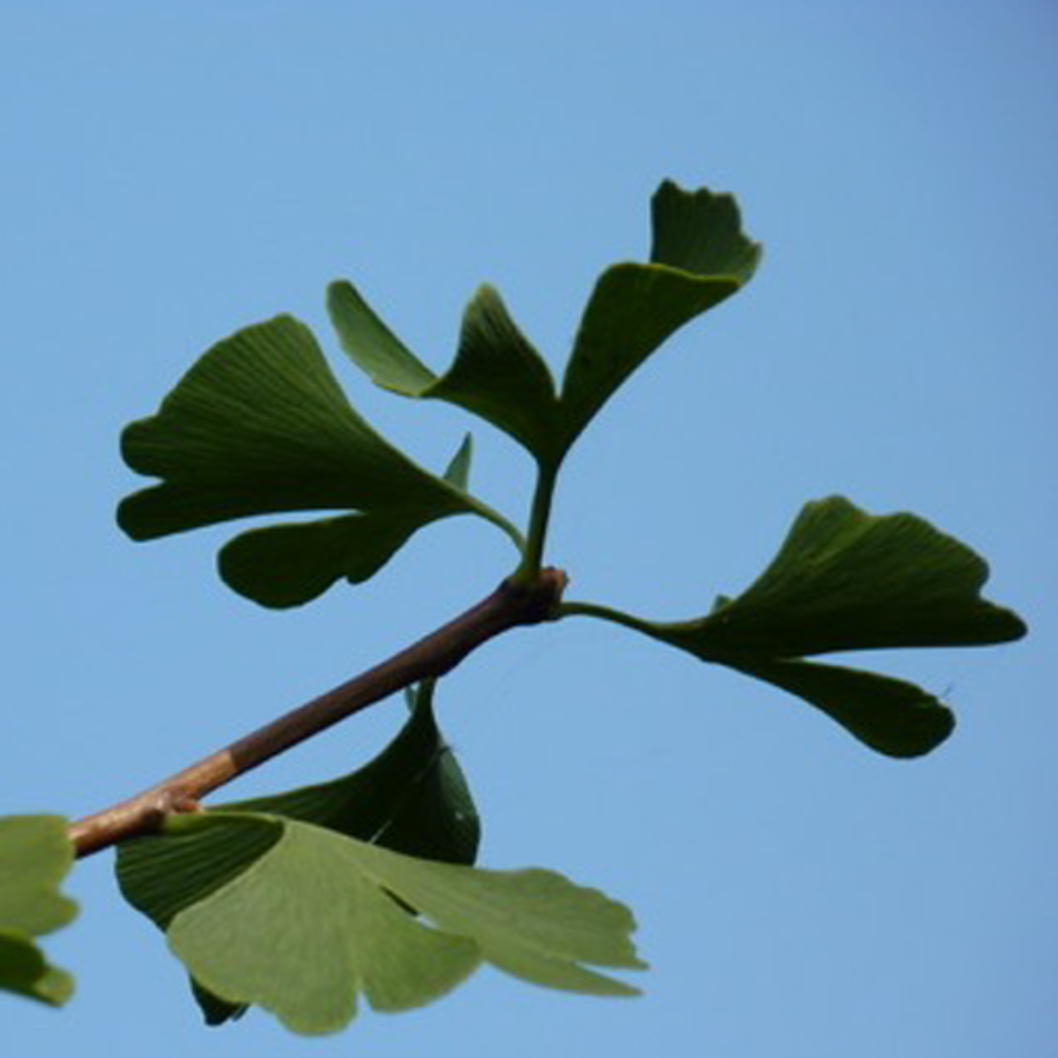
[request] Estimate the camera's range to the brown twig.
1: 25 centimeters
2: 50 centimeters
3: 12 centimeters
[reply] 2: 50 centimeters
